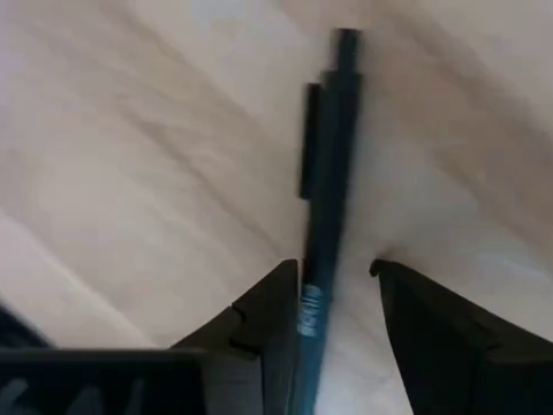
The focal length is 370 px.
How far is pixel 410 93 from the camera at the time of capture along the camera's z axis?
0.297 ft

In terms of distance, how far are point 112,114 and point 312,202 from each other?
65 millimetres

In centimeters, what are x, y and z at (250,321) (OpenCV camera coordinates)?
(-0.5, 2.0, 6.8)

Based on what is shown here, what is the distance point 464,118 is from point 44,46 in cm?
11.9

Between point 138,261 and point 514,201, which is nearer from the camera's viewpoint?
point 514,201

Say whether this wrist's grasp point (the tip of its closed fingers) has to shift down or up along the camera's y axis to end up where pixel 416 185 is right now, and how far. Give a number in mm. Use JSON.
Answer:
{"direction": "up", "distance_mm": 25}

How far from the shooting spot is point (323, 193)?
0.326ft

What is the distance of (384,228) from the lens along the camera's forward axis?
0.10 meters

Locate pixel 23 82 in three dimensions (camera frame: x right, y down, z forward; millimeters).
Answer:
(-76, -38, 118)

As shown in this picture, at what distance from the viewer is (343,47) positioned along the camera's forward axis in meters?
0.09

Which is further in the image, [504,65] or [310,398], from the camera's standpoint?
[310,398]

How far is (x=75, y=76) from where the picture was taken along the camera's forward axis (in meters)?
0.11

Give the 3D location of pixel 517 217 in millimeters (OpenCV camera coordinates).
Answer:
(64, 3, 93)

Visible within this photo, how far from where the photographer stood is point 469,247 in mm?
99

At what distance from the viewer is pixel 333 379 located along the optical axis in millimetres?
125

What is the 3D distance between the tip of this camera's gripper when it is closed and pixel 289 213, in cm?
2.3

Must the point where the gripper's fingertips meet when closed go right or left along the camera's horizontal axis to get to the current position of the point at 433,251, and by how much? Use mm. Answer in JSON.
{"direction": "right", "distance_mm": 26}

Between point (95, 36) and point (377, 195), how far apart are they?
0.298 feet

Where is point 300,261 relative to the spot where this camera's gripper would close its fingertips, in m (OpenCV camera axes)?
(-0.011, -0.003, 0.005)

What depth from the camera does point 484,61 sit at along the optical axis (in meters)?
0.09

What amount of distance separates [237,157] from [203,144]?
11mm

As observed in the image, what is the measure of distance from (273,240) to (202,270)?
2.7 centimetres

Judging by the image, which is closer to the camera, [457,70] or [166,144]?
[457,70]

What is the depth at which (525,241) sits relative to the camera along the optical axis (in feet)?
0.31
